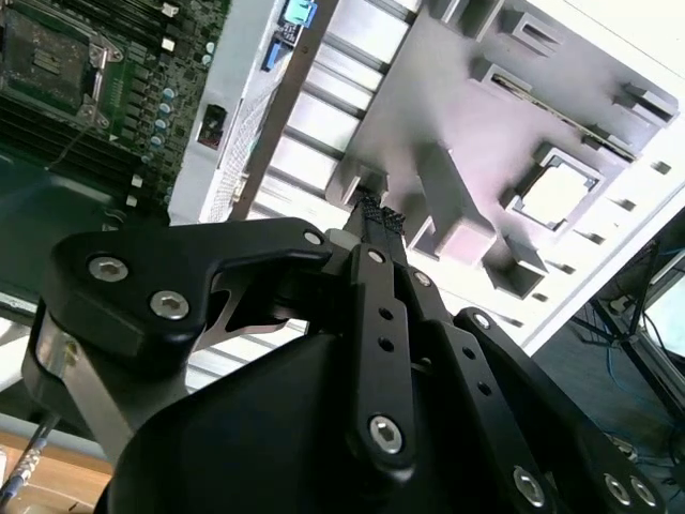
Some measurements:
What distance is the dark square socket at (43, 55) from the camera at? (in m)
0.314 m from the camera.

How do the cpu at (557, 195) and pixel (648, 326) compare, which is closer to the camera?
Looks like the cpu at (557, 195).

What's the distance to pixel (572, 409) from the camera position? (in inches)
About 3.7 in from the camera.

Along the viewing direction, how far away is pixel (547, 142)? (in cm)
Close to 34.8 cm.

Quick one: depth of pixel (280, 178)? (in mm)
383 mm, roughly.

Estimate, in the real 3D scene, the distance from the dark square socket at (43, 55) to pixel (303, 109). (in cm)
It comes to 19.7 cm.

